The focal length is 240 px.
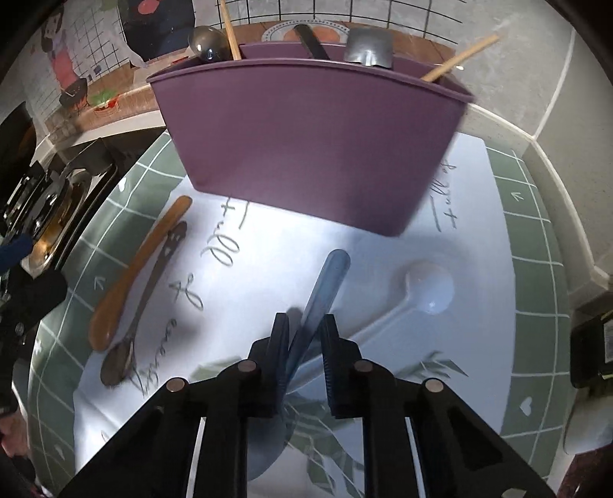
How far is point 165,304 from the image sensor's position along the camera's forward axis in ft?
0.451

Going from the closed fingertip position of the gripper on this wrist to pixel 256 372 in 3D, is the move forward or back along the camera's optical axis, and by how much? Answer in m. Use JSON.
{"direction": "back", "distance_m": 0.053}

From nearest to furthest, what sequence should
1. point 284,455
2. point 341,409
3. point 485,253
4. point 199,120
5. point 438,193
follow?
point 341,409, point 284,455, point 199,120, point 485,253, point 438,193

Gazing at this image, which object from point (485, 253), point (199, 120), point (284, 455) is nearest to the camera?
point (284, 455)

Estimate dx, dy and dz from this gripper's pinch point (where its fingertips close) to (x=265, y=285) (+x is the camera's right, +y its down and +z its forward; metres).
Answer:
(-0.026, -0.021, 0.014)

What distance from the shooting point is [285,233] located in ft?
0.525

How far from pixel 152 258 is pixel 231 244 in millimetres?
67

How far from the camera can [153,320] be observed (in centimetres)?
13.2

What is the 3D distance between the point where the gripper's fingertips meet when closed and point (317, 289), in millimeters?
22

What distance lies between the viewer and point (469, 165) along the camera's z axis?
0.629ft

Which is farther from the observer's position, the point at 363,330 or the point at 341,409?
the point at 363,330

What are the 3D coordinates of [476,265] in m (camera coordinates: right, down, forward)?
(0.128, 0.004, 0.144)

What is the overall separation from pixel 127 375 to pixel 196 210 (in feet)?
0.447

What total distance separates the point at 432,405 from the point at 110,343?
193mm

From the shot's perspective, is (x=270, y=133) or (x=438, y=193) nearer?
(x=270, y=133)

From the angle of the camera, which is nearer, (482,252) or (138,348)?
(138,348)

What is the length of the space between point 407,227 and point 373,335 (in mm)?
83

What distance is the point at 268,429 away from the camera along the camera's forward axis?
10.3 centimetres

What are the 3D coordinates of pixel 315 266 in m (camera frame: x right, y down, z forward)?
(0.006, 0.004, 0.148)

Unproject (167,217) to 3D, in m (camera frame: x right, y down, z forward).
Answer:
(-0.115, -0.035, 0.169)

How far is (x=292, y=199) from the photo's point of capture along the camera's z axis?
155mm

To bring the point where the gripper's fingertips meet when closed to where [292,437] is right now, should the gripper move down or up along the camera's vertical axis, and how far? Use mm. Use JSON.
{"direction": "down", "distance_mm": 59}

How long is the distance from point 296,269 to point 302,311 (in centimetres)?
2.8

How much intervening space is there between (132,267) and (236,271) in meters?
0.091

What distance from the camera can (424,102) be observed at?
72mm

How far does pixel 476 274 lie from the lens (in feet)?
0.462

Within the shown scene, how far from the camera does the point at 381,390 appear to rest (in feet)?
0.216
